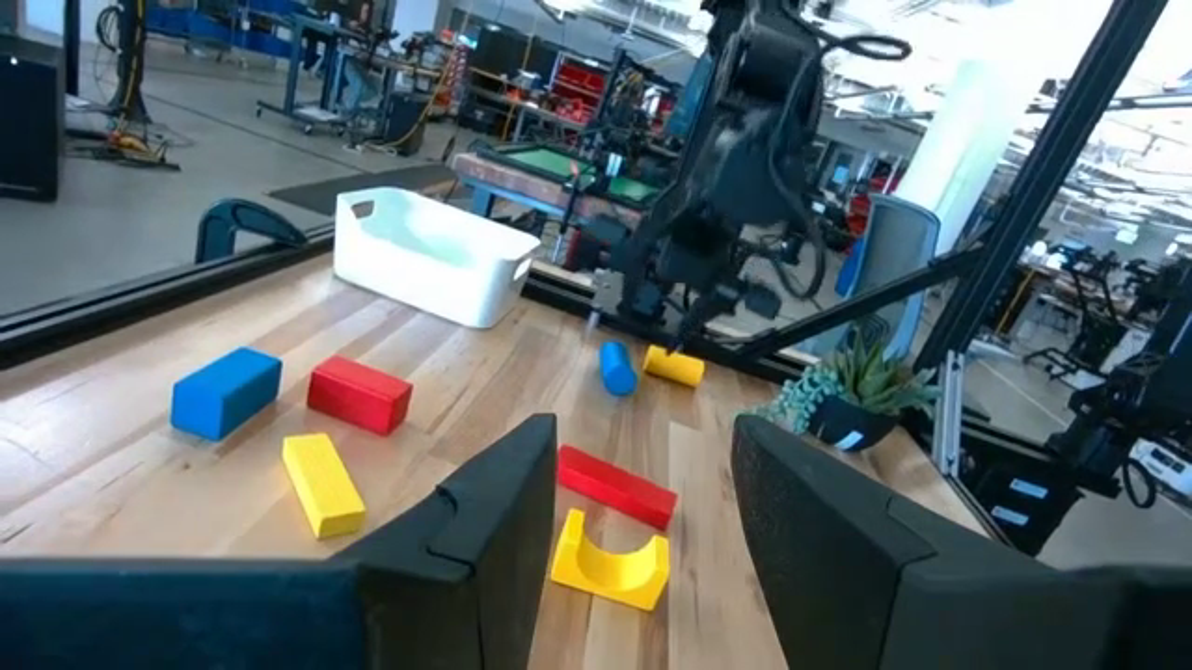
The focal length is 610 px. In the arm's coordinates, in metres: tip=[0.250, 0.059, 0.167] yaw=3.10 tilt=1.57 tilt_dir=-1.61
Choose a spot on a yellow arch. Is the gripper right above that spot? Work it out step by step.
Yellow arch: pixel (623, 577)
Where the gripper would land: below the picture
Error right in the picture ≈ 0.059 m
Error up in the picture ≈ 0.180 m
Picture right, in the arm's axes = (cos(yaw), sin(yaw)) = (cos(3.10), sin(3.10)) = (-0.999, 0.042)
Picture up, in the arm's axes = (-sin(yaw), cos(yaw)) = (-0.042, -0.999)
Move = error right × picture right + error up × picture up = 0.059 × (-0.999, 0.042) + 0.180 × (-0.042, -0.999) = (-0.067, -0.177) m
Goal = tip + move = (0.250, 0.059) + (-0.067, -0.177) = (0.183, -0.118) m
Distance to move = √((-0.067)² + (-0.177)²) = 0.189 m
Lined up (within 0.02 m)? 0.189 ≥ 0.02, so no
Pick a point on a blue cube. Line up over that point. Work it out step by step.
Blue cube: pixel (226, 391)
Where the gripper would land: below the picture
Error right in the picture ≈ -0.192 m
Error up in the picture ≈ 0.222 m
Picture right, in the arm's axes = (cos(yaw), sin(yaw)) = (cos(3.10), sin(3.10)) = (-0.999, 0.042)
Picture up, in the arm's axes = (-sin(yaw), cos(yaw)) = (-0.042, -0.999)
Move = error right × picture right + error up × picture up = -0.192 × (-0.999, 0.042) + 0.222 × (-0.042, -0.999) = (0.182, -0.230) m
Goal = tip + move = (0.250, 0.059) + (0.182, -0.230) = (0.432, -0.171) m
Distance to move = √(0.182² + (-0.230)²) = 0.293 m
Already lined up (within 0.02 m)? 0.293 ≥ 0.02, so no
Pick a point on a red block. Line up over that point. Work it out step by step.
Red block: pixel (354, 393)
Where the gripper would land: below the picture
Error right in the picture ≈ -0.132 m
Error up in the picture ≈ 0.268 m
Picture right, in the arm's axes = (cos(yaw), sin(yaw)) = (cos(3.10), sin(3.10)) = (-0.999, 0.042)
Picture up, in the arm's axes = (-sin(yaw), cos(yaw)) = (-0.042, -0.999)
Move = error right × picture right + error up × picture up = -0.132 × (-0.999, 0.042) + 0.268 × (-0.042, -0.999) = (0.121, -0.273) m
Goal = tip + move = (0.250, 0.059) + (0.121, -0.273) = (0.371, -0.214) m
Distance to move = √(0.121² + (-0.273)²) = 0.299 m
Already lined up (within 0.02 m)? 0.299 ≥ 0.02, so no
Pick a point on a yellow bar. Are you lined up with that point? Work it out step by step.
Yellow bar: pixel (332, 505)
Where the gripper would land: below the picture
Error right in the picture ≈ -0.105 m
Error up in the picture ≈ 0.171 m
Picture right, in the arm's axes = (cos(yaw), sin(yaw)) = (cos(3.10), sin(3.10)) = (-0.999, 0.042)
Picture up, in the arm's axes = (-sin(yaw), cos(yaw)) = (-0.042, -0.999)
Move = error right × picture right + error up × picture up = -0.105 × (-0.999, 0.042) + 0.171 × (-0.042, -0.999) = (0.098, -0.175) m
Goal = tip + move = (0.250, 0.059) + (0.098, -0.175) = (0.348, -0.116) m
Distance to move = √(0.098² + (-0.175)²) = 0.201 m
Lined up (within 0.02 m)? 0.201 ≥ 0.02, so no
